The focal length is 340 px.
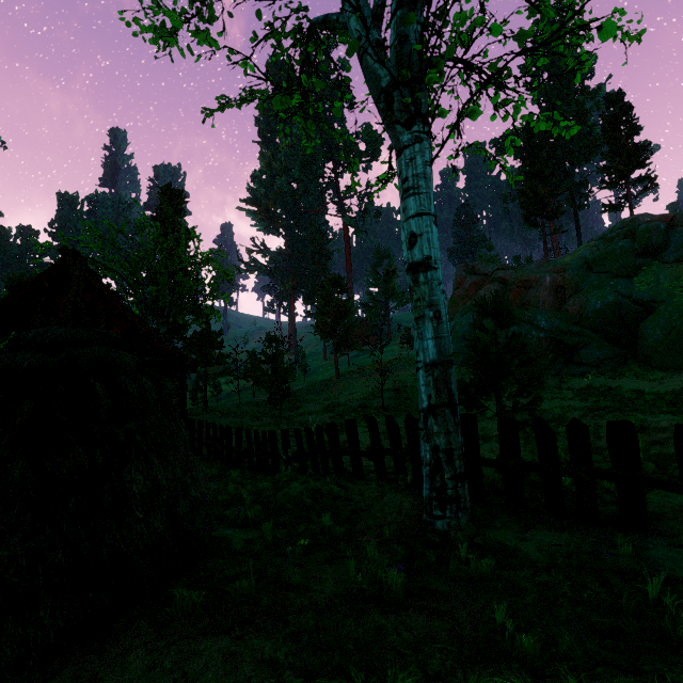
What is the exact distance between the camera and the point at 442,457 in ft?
15.3

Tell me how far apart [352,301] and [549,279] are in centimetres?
1861

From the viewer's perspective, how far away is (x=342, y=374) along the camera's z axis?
126 ft

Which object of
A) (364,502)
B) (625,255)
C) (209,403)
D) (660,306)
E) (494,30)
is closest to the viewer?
(494,30)

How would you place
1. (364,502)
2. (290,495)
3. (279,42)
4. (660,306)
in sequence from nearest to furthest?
(364,502) < (290,495) < (279,42) < (660,306)

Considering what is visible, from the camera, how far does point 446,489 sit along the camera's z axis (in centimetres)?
459

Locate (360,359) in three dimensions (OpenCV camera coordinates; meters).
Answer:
(2.75, 2.60, 50.34)

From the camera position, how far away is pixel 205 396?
97.1 ft

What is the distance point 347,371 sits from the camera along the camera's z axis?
3969 cm

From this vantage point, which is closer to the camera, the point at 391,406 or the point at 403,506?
the point at 403,506

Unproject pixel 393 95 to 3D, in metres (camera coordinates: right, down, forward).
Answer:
(0.75, -3.58, 4.97)

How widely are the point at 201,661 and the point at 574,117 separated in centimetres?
7143

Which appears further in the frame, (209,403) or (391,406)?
(209,403)

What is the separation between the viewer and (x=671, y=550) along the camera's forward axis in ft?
11.5

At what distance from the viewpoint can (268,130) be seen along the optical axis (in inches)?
2985

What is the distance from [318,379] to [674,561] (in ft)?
141

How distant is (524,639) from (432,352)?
121 inches

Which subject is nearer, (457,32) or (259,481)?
(457,32)

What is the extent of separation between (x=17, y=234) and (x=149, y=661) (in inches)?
3768

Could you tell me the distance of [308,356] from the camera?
230 feet

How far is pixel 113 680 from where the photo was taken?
254 cm

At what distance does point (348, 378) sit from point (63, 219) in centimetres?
7471

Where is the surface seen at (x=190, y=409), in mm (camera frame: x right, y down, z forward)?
(-12547, 5631, 28375)
